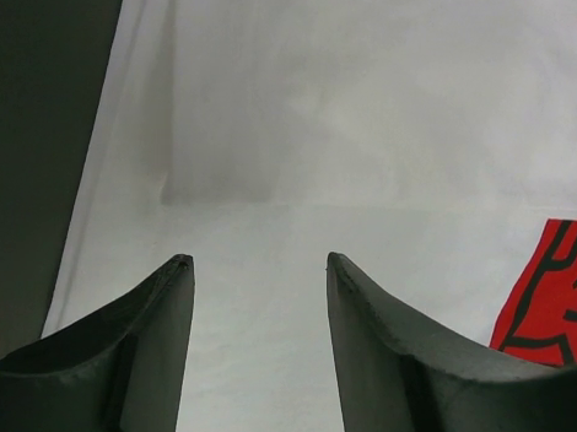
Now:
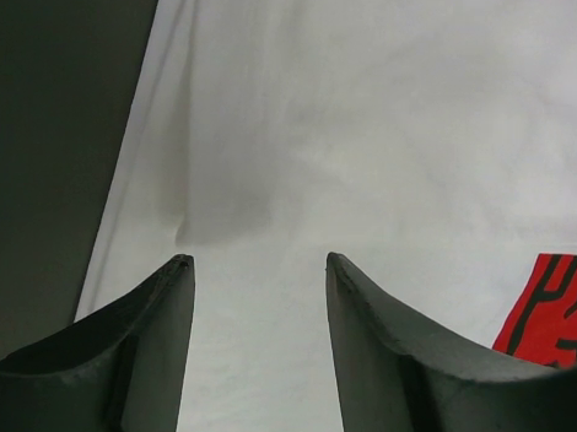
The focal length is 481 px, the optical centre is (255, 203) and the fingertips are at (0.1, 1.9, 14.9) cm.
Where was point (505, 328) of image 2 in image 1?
[511, 298]
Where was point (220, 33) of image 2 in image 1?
out of view
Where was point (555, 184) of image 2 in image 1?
[566, 145]
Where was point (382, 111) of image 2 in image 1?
[382, 58]
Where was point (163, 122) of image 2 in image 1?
[145, 70]
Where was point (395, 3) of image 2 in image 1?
out of view
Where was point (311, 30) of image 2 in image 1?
out of view
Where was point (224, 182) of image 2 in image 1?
[211, 135]
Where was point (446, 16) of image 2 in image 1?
out of view
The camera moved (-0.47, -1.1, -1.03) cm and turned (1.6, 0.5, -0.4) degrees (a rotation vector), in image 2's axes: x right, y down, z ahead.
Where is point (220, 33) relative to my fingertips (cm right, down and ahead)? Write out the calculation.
In image 1: out of view, so can't triangulate
Estimated depth ≈ 15.6 cm
Right of the camera = (x − centre x) × depth ÷ focal length = (220 − 255) × 15.6 ÷ 481 = -1.1 cm
Down from the camera = (y − centre y) × depth ÷ focal length = (33 − 203) × 15.6 ÷ 481 = -5.5 cm
From the fingertips = (right, down, depth) − fingertips = (-1.1, -5.5, 15.6) − (0.1, 1.9, 14.9) = (-1.2, -7.4, 0.7) cm
If I closed now, would that point be between the fingertips? no
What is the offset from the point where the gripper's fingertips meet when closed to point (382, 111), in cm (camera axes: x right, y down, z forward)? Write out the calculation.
In image 1: (382, 58)
Lens distortion: small
With the camera's turn undone = (382, 58) rotated by (-1.6, -0.5, 0.4) degrees = (377, 74)
Shift in y = 74 − 111 = -37 px
Pixels from centre = 74 − 203 = -129 px
Depth = (focal length × move down − pixels from centre × move ahead) ÷ shift = (481 × (-1.1) − (-129) × (-1.03)) ÷ (-37) = (-529.1 − 132.87) ÷ (-37) = -661.97 ÷ (-37) = 17.9 cm
Right of the camera = (x − centre x) × depth ÷ focal length = (382 − 255) × 17.9 ÷ 481 = 4.7 cm
Down from the camera = (y − centre y) × depth ÷ focal length = (111 − 203) × 17.9 ÷ 481 = -3.4 cm
From the fingertips = (right, down, depth) − fingertips = (4.7, -3.4, 17.9) − (0.1, 1.9, 14.9) = (4.6, -5.3, 3.0) cm
If I closed now, would that point be between the fingertips? no
